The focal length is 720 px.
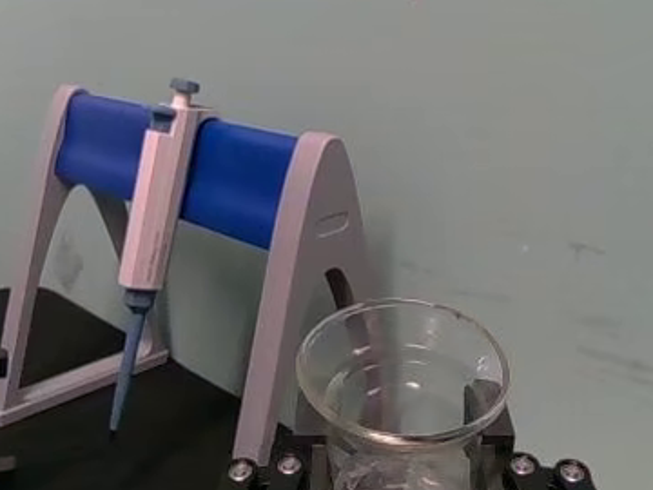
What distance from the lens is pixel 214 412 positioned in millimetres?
631

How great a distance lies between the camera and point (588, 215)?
0.391 meters

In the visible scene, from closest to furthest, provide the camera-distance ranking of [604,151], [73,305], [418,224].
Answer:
1. [604,151]
2. [418,224]
3. [73,305]

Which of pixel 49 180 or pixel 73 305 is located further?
pixel 73 305

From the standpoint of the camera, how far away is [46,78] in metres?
0.793

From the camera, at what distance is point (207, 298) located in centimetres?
66.4

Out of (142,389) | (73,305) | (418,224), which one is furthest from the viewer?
(73,305)

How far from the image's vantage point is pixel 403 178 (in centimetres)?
47.7

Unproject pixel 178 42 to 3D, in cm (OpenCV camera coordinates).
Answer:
(-12.8, -17.6, 61.5)

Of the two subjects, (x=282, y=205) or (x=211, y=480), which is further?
(x=211, y=480)

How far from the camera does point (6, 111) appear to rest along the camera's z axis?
87.9 cm

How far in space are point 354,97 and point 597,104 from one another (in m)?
0.176

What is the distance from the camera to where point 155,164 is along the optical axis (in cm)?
45.1

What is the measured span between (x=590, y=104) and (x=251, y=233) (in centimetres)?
20.8

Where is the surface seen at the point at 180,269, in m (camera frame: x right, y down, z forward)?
(-0.136, 0.022, 0.684)

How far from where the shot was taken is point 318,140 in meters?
0.400

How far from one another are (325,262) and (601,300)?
15.8 cm

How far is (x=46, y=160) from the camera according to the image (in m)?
0.575

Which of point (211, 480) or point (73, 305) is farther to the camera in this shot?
point (73, 305)

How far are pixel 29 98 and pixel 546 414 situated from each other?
675 millimetres

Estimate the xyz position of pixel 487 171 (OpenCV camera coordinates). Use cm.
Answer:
(9.9, -4.5, 43.1)

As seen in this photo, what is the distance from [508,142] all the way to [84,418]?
0.420 m

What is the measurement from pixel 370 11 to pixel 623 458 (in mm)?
316
